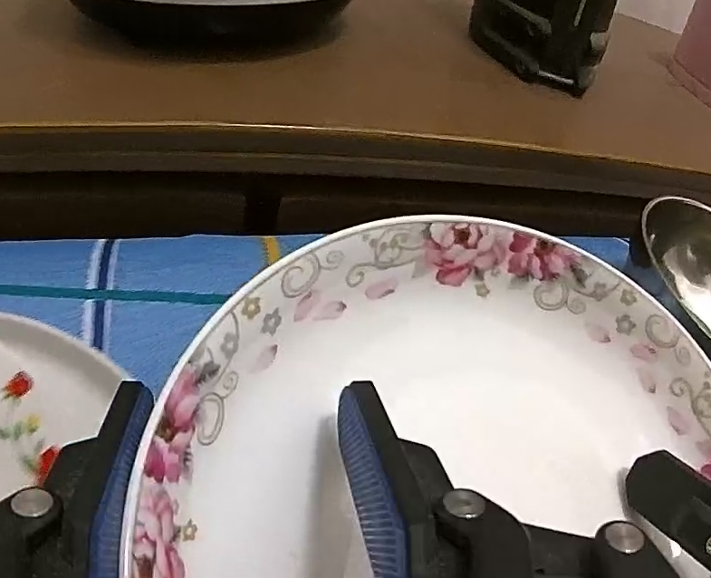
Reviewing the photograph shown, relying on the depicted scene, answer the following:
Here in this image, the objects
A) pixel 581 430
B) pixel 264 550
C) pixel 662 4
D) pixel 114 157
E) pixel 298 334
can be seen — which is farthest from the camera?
pixel 662 4

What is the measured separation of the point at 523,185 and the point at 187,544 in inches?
11.04

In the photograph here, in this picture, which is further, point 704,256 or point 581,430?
point 704,256

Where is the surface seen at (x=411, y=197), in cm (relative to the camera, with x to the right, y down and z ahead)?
(3.3, -5.1, 31.4)

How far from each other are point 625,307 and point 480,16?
31.7 cm

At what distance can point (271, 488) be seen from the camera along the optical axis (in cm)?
12.0

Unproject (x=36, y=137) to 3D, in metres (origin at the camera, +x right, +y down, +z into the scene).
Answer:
(-0.153, -0.074, 0.231)

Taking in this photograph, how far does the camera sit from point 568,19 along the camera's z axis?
335 mm

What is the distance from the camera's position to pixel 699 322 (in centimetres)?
21.4

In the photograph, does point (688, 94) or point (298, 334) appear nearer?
point (298, 334)

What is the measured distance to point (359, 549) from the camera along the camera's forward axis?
12.2 centimetres

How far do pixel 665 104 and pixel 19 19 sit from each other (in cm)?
54.0

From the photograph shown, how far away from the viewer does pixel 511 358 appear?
163 mm

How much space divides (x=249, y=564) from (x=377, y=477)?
0.038 meters

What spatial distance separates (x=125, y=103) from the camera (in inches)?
10.00

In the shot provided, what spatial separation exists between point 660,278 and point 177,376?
0.709 ft

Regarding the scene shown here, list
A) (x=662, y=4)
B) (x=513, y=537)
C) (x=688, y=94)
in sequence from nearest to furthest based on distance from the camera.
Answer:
1. (x=513, y=537)
2. (x=688, y=94)
3. (x=662, y=4)

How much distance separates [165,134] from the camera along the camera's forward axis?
0.818 feet

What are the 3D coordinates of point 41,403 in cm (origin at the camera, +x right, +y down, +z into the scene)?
(-9.8, 3.8, 15.5)

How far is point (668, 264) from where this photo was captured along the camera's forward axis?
0.890 feet

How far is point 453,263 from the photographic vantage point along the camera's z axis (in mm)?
159

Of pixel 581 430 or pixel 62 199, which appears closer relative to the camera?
pixel 581 430

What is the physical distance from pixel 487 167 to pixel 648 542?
0.258m
